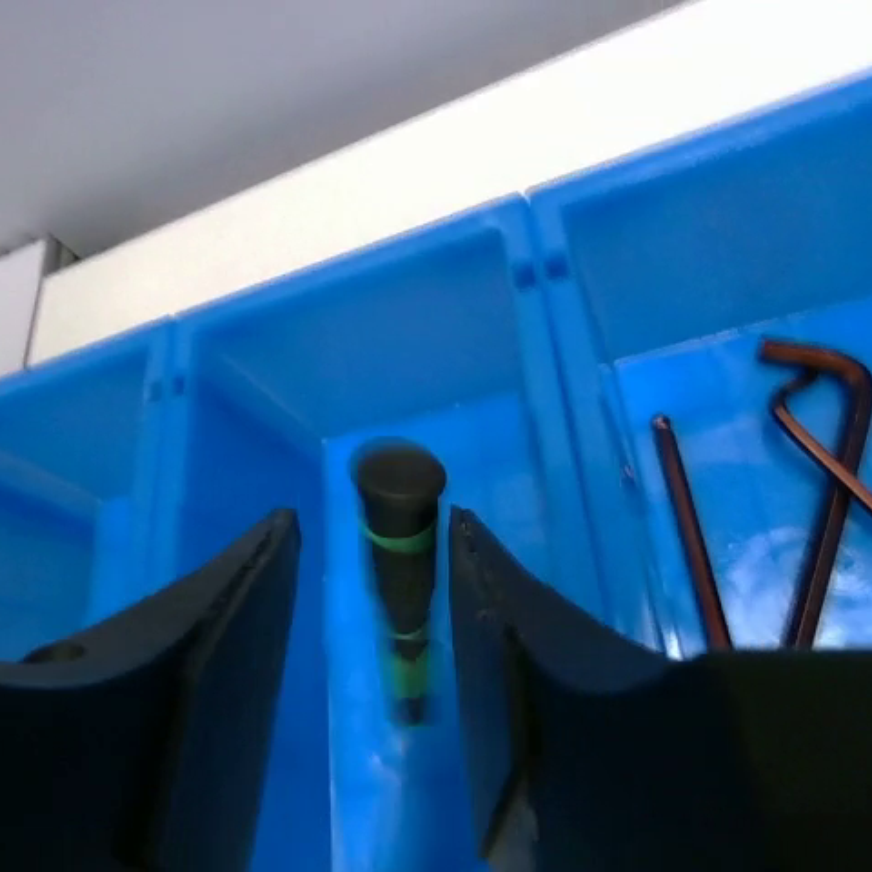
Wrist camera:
<question>Tapping the hex key @ [814, 358] on its left edge sends it which way, toward the centre or away from the centre of the image?
A. toward the centre
B. away from the centre</question>
<answer>B</answer>
<question>Turning the photo upside down by flipping it top to bottom, on which side would the hex key @ [814, 358] appear, right or left?
A. right
B. left</question>
<answer>A</answer>
<question>For someone facing the lens head-on, which arm, left or right, would have to reach across their body to touch the blue bin @ [820, 218]?
A. left
B. right</question>
<answer>B</answer>
